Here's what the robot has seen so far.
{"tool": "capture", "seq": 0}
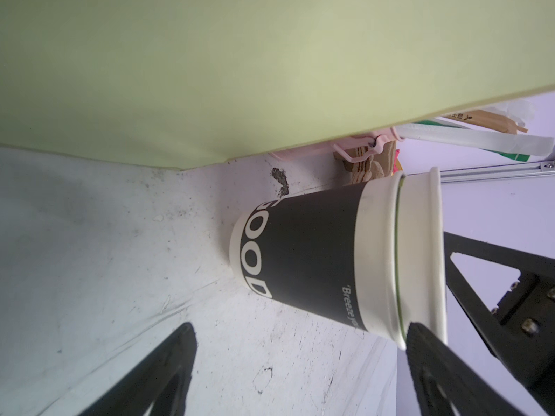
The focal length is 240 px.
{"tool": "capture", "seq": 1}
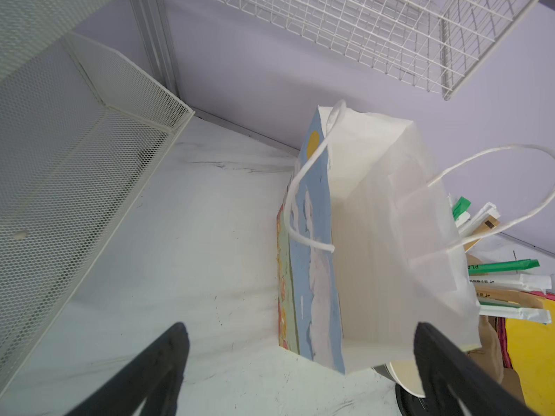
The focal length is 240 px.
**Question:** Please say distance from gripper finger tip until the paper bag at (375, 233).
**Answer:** 0.240 meters

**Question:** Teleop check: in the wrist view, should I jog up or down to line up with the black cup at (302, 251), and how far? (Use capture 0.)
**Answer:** Up by 0.011 meters

